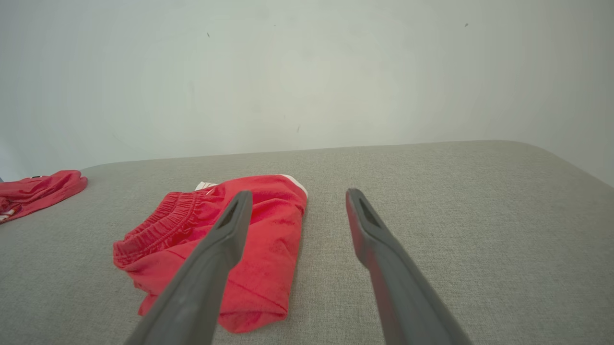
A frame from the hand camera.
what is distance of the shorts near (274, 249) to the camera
It's about 7.7 in away.
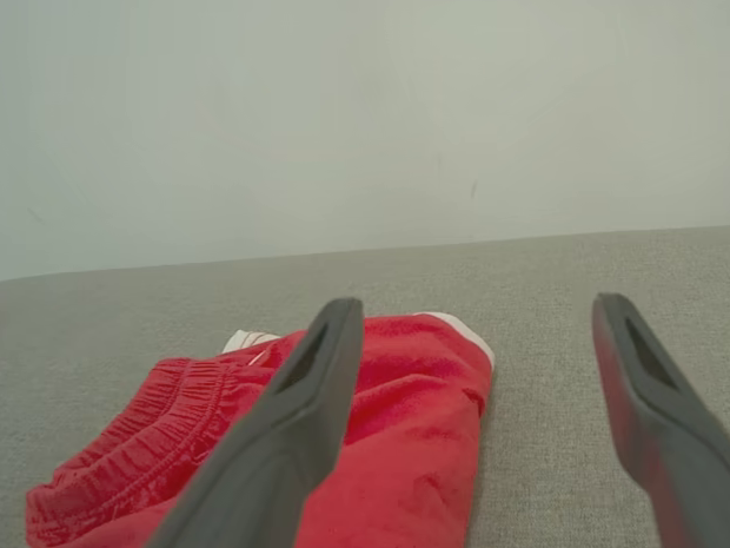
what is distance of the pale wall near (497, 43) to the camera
It's about 22.5 in away.
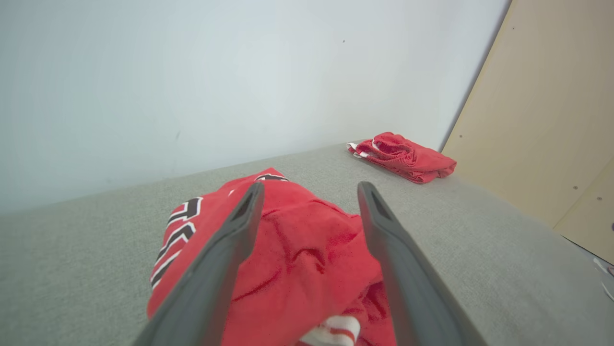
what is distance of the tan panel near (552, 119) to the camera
It's about 29.5 in away.
